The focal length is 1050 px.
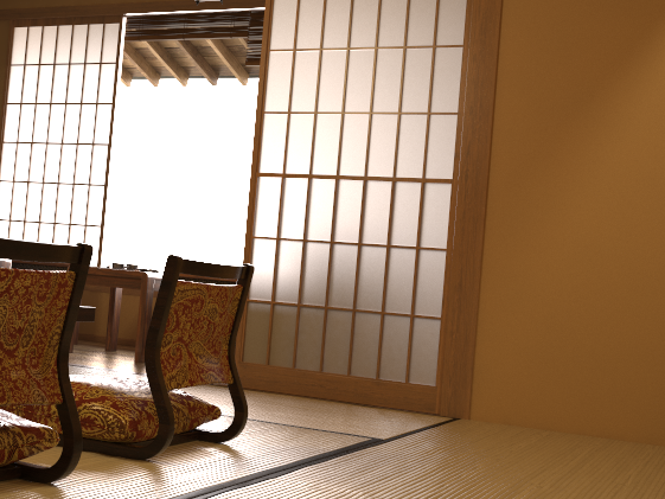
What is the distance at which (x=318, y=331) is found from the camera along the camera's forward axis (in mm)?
7166

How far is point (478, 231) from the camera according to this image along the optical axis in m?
4.50

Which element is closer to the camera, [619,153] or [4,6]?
[619,153]

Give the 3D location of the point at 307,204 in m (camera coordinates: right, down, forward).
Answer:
(-0.12, -0.21, 4.82)

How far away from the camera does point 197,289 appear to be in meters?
2.85

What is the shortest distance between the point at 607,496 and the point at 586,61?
2.07 m

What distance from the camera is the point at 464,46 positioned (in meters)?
4.61

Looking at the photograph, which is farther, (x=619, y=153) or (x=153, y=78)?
(x=153, y=78)

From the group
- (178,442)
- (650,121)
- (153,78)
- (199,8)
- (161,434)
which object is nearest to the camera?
(161,434)

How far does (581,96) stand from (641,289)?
82cm

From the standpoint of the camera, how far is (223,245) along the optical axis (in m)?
13.6

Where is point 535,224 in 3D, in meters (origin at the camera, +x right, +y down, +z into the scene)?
(0.83, -0.10, 4.43)

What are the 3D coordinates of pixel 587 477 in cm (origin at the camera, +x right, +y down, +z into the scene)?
(75, 68, 322)

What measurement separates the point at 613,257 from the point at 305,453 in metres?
1.77

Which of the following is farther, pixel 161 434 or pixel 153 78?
pixel 153 78

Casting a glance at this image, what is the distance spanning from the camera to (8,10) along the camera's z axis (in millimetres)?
7555

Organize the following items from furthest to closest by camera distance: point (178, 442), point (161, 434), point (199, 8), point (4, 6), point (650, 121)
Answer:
1. point (4, 6)
2. point (199, 8)
3. point (650, 121)
4. point (178, 442)
5. point (161, 434)

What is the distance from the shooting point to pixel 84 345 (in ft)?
21.6

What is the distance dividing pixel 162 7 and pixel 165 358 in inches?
187

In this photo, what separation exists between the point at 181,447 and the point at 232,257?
1061 centimetres

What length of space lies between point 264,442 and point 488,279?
1.57 meters

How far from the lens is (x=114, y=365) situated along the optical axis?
538 cm

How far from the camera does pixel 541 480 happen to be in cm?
307
